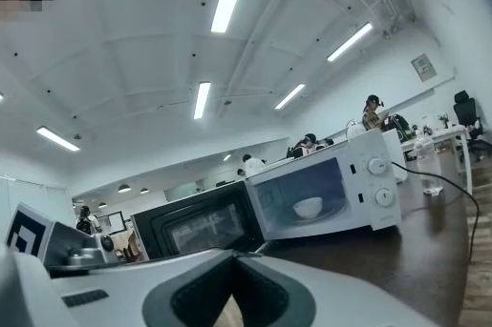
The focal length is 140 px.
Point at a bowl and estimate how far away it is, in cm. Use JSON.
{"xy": [309, 207], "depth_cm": 41.6}
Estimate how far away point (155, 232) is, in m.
0.272
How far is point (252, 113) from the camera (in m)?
4.666
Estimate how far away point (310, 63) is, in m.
2.879
